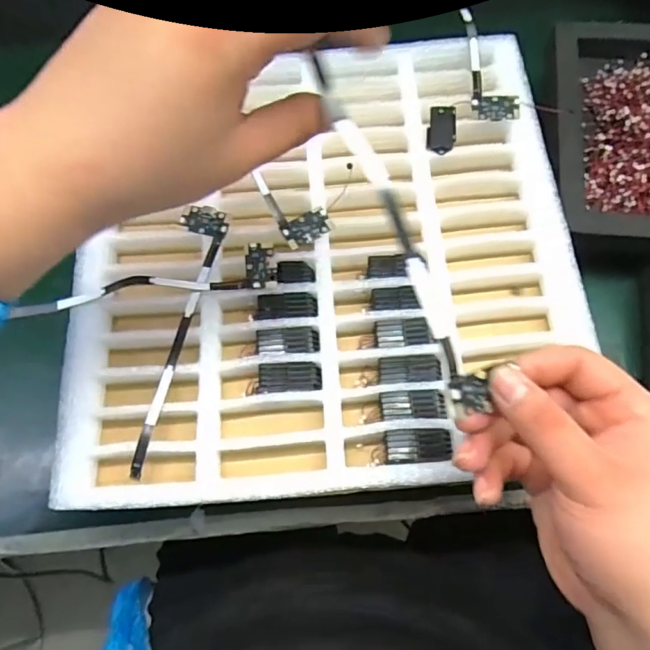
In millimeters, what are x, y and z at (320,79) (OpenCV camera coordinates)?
(-2, -111, 228)

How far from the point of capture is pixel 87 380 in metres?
0.32

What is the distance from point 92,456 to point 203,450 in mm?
67

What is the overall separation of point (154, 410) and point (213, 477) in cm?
5.5

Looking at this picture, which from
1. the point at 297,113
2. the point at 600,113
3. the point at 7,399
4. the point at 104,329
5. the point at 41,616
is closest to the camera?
the point at 297,113

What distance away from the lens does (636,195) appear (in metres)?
0.40

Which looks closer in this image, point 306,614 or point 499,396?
point 499,396

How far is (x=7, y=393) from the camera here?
0.40m

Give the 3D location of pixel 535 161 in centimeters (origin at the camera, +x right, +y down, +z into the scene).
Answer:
(15.5, -12.1, 37.2)

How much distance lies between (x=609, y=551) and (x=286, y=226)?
263 mm

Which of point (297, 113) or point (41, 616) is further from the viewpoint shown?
point (41, 616)

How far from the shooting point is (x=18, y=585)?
101.8 cm

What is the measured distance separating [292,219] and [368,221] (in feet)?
0.18

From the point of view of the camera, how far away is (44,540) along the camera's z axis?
1.237 ft

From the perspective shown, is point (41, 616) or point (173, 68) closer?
point (173, 68)

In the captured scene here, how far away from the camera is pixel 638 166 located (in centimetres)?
41.2

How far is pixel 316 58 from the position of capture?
0.22 meters

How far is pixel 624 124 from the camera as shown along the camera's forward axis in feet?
1.36

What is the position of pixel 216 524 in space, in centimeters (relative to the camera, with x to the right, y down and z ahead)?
(-7.9, 14.5, 36.9)

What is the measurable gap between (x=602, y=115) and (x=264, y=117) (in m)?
0.35

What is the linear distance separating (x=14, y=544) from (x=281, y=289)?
274 millimetres

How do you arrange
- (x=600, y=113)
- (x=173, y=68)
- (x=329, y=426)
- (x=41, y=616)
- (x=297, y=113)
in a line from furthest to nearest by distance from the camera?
(x=41, y=616) → (x=600, y=113) → (x=329, y=426) → (x=297, y=113) → (x=173, y=68)

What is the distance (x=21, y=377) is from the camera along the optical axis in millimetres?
400
